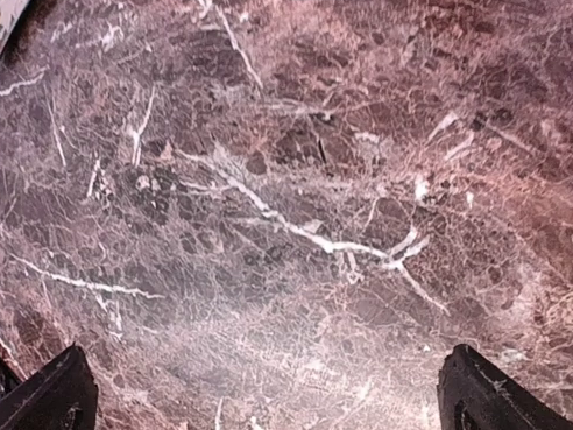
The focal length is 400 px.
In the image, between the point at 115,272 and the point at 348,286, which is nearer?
the point at 348,286

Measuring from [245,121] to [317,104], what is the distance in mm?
56

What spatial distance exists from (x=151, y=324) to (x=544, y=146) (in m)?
0.327

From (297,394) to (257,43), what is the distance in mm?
259

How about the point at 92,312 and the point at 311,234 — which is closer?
the point at 311,234

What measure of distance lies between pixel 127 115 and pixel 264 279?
0.193 meters

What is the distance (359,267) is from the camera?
0.252 metres

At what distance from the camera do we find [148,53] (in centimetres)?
32.2

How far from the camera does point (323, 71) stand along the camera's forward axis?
10.11 inches

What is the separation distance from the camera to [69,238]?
0.374 m

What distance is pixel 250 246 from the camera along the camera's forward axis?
28.3 centimetres

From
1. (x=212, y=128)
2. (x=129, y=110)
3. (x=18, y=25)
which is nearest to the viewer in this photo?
(x=212, y=128)

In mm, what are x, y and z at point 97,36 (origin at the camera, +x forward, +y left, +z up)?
(353, 196, 184)

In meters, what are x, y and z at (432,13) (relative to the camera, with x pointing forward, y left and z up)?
(0.224, -0.096, 0.128)

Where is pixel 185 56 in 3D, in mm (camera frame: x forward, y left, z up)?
(304, 83, 130)

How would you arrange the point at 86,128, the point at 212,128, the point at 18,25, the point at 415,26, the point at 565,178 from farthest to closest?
the point at 18,25 > the point at 86,128 > the point at 212,128 > the point at 415,26 > the point at 565,178

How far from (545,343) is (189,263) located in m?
0.261

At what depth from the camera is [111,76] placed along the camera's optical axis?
343 millimetres

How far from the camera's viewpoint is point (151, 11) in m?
0.320

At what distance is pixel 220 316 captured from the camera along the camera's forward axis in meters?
0.296

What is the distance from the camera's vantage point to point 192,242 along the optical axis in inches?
12.00

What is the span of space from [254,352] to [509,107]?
240 millimetres

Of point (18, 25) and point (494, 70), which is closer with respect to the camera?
point (494, 70)
